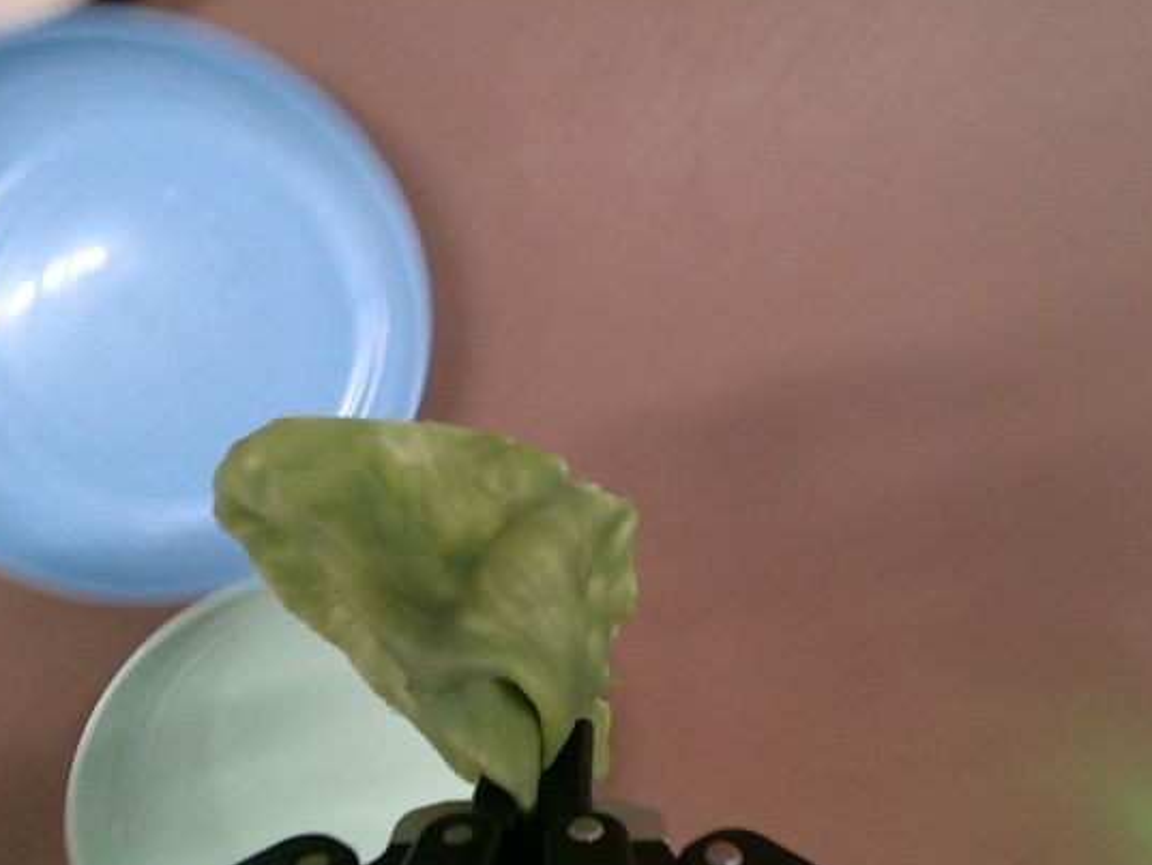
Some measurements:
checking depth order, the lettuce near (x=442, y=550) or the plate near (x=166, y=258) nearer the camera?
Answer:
lettuce
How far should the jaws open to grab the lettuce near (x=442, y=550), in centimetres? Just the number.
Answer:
7.2
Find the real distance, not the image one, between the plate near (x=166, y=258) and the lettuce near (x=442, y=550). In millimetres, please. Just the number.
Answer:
209
